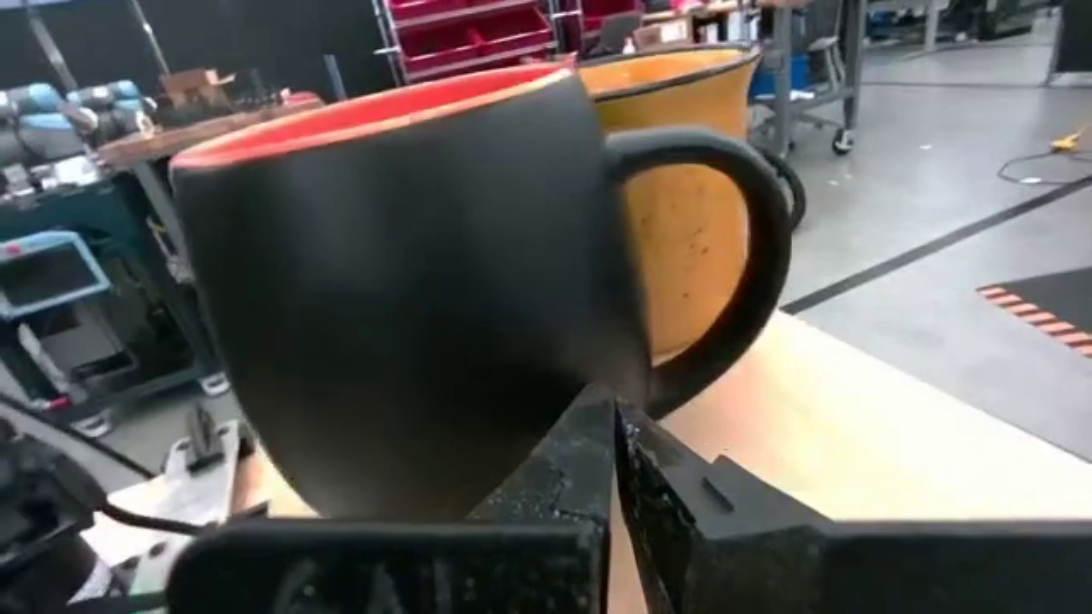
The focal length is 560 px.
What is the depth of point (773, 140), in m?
3.34
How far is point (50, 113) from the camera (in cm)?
182.4
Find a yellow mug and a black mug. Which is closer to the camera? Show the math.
Yellow mug: at (679, 86), depth ~ 16.1 cm
Black mug: at (403, 215), depth ~ 9.3 cm
Comparison: 9.3 < 16.1
Closer to the camera: black mug
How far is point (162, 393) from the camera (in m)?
2.32
